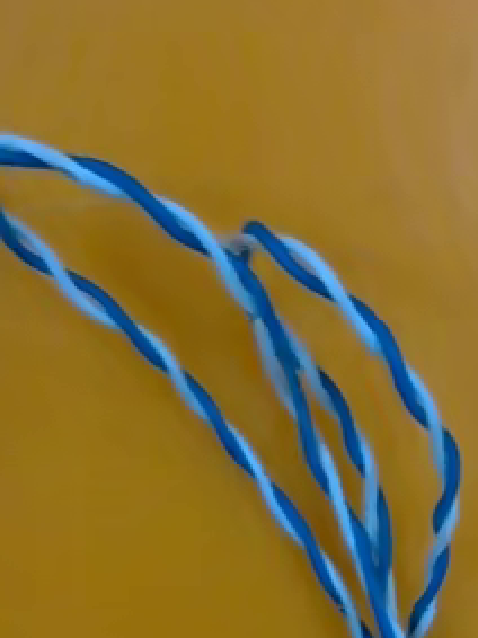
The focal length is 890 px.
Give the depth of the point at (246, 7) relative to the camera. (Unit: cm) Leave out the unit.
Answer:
8.4
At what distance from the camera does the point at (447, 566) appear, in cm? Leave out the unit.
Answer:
9.1
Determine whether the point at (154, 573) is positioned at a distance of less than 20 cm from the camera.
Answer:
yep
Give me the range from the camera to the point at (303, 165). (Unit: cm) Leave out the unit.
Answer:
8.6
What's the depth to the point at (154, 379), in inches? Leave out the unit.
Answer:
3.5
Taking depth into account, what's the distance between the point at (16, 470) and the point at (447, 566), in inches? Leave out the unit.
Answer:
1.8
